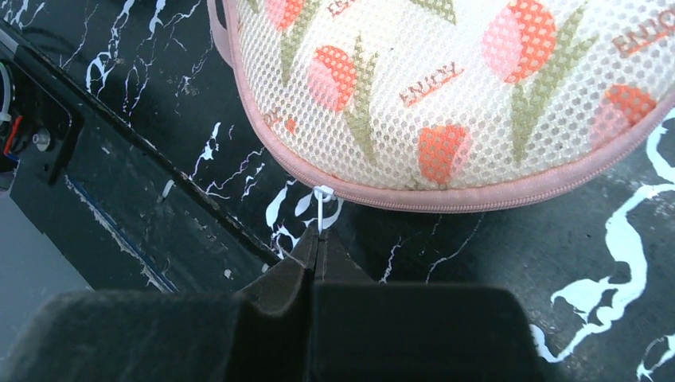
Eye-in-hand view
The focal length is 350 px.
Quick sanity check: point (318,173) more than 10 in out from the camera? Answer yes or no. No.
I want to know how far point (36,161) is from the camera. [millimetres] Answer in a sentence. In camera coordinates, point (36,161) has a depth of 300 mm.
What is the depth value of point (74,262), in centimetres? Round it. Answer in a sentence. Measured from the camera, point (74,262) is 28 cm away.
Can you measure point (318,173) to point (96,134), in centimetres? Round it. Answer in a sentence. The straight-line distance between point (318,173) and point (96,134) is 24 cm.
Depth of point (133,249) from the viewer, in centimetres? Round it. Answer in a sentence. Along the camera's viewing axis, point (133,249) is 25 cm out.
